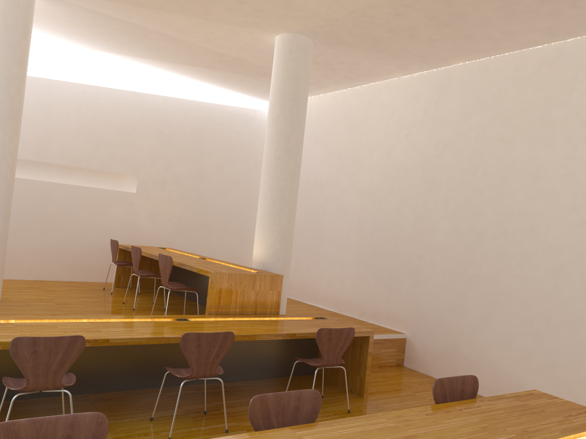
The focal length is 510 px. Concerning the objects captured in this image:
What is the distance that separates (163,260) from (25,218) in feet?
10.4

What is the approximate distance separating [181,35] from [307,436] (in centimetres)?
520

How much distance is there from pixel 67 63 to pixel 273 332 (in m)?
5.48

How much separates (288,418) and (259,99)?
707 cm

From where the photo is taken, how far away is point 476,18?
4.52 metres

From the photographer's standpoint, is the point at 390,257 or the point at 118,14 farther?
the point at 390,257

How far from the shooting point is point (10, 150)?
17.0 feet

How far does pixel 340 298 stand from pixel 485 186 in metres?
2.60

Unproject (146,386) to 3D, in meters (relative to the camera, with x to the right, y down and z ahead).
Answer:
(-1.21, 1.38, 4.18)

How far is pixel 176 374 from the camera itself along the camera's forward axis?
11.1 ft

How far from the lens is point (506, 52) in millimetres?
5140

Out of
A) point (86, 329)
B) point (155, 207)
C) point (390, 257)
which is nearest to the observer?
point (86, 329)

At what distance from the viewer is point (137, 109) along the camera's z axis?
7722mm

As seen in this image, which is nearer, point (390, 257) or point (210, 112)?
point (390, 257)

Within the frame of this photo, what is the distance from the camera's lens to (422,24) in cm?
482

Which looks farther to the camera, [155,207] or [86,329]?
[155,207]

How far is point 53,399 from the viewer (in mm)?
3750

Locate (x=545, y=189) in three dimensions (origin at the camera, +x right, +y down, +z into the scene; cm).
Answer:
(232, -28, 468)

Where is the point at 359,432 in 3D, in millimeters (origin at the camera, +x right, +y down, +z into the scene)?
(279, 898, 2138)

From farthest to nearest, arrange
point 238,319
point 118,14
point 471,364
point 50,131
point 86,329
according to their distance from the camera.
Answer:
1. point 50,131
2. point 118,14
3. point 471,364
4. point 238,319
5. point 86,329

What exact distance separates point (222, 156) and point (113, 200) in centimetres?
194

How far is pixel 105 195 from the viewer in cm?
751

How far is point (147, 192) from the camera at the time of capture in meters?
7.86
